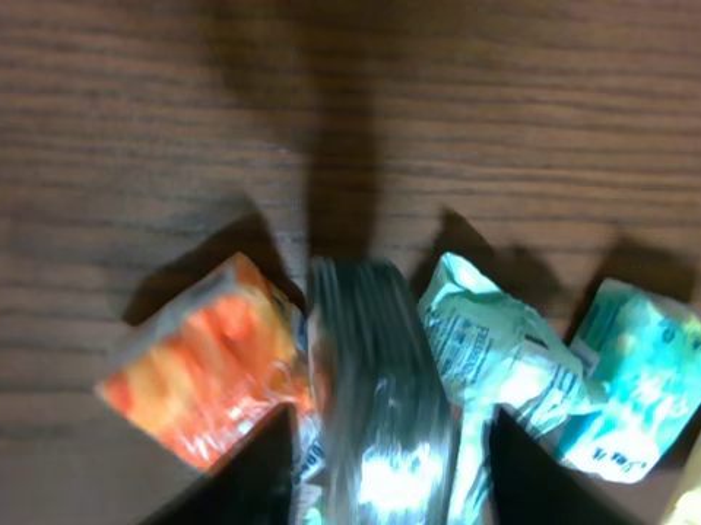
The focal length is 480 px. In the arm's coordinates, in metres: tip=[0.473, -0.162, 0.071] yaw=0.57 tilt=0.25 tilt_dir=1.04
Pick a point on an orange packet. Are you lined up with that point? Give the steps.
Orange packet: at (216, 369)
Going straight down, the gripper lands at: (383, 431)
Gap right in the image ≈ -0.038 m
Gap up in the image ≈ -0.011 m, ignoring height (the point only appears above the landing spot because of the viewpoint)
Image right, in the arm's axes = (cos(yaw), sin(yaw)) = (cos(0.57), sin(0.57)) = (0.842, 0.540)
Image up, in the arm's axes = (-sin(yaw), cos(yaw)) = (-0.540, 0.842)
Move = gap right * image right + gap up * image up = -0.038 * (0.842, 0.540) + (-0.011) * (-0.540, 0.842) = (-0.026, -0.030) m
New position = tip + move = (0.473, -0.162) + (-0.026, -0.030) = (0.447, -0.192) m
Length of the move = sqrt((-0.026)^2 + (-0.030)^2) = 0.040 m
Lined up (within 0.02 m)? 0.040 >= 0.02, so no
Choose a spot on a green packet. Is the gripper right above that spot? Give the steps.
Green packet: at (508, 365)
Going straight down, the gripper lands at: (383, 431)
Gap right in the image ≈ 0.049 m
Gap up in the image ≈ -0.017 m, ignoring height (the point only appears above the landing spot because of the viewpoint)
Image right, in the arm's axes = (cos(yaw), sin(yaw)) = (cos(0.57), sin(0.57)) = (0.842, 0.540)
Image up, in the arm's axes = (-sin(yaw), cos(yaw)) = (-0.540, 0.842)
Move = gap right * image right + gap up * image up = 0.049 * (0.842, 0.540) + (-0.017) * (-0.540, 0.842) = (0.050, 0.012) m
New position = tip + move = (0.473, -0.162) + (0.050, 0.012) = (0.523, -0.150) m
Length of the move = sqrt(0.050^2 + 0.012^2) = 0.051 m
Lined up (within 0.02 m)? 0.051 >= 0.02, so no
